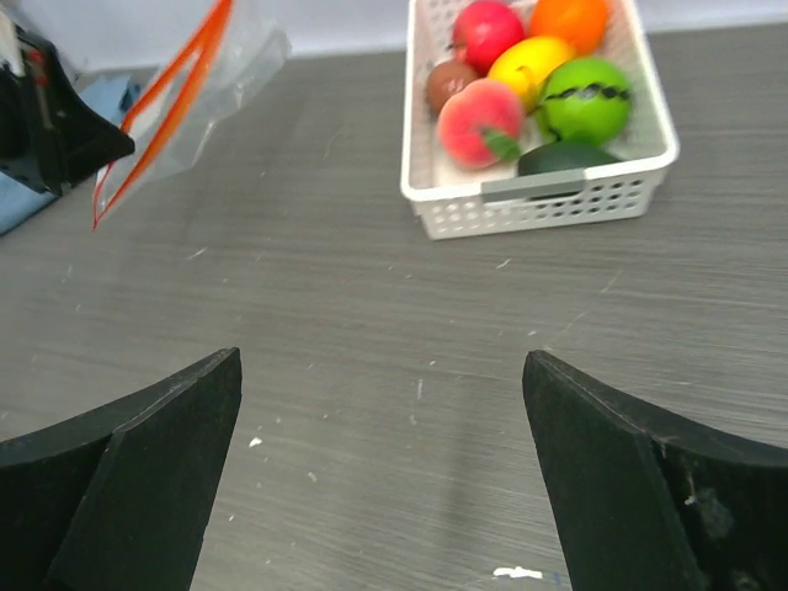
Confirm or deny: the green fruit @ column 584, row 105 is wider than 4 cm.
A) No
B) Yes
B
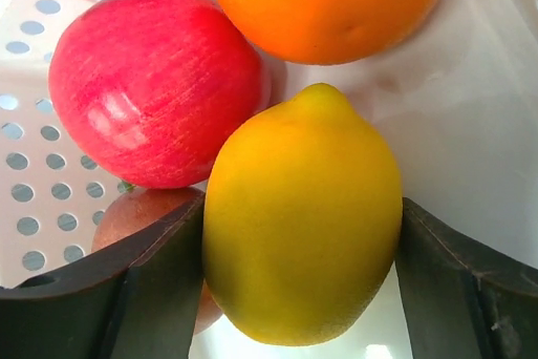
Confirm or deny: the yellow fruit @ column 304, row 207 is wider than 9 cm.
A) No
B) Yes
A
